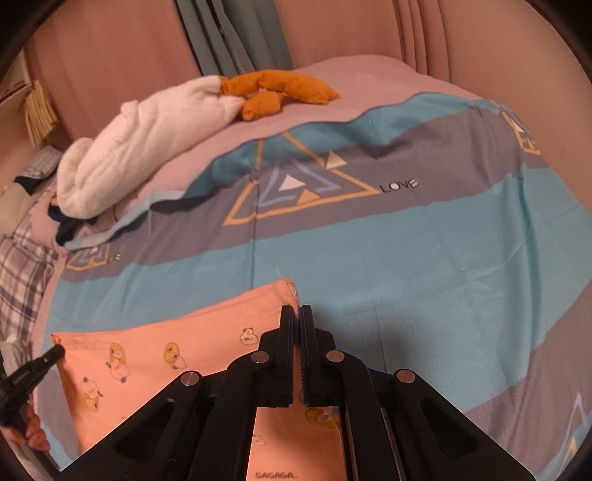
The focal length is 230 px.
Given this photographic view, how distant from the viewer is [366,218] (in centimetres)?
28.5

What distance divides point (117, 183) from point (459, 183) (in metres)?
0.651

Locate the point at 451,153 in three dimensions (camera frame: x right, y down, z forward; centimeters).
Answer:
(26.5, -17.1, 29.3)

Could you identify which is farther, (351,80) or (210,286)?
(351,80)

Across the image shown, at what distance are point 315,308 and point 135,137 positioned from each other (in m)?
0.482

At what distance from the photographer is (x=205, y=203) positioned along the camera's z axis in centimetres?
39.7

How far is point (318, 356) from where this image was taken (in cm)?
8.1

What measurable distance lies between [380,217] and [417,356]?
0.179m

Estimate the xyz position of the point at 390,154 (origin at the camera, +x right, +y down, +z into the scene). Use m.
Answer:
(0.164, -0.173, 0.345)

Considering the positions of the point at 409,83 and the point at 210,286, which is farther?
the point at 409,83

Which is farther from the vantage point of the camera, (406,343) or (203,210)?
(203,210)

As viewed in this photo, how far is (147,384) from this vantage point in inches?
6.13

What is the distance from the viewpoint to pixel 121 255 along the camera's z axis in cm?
39.0

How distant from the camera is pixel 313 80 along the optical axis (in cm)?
45.3

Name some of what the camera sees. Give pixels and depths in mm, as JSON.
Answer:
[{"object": "garment", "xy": [166, 351], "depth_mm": 177}]

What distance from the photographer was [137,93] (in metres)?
0.764

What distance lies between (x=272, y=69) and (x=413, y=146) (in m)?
0.900

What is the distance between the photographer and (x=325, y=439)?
0.119m
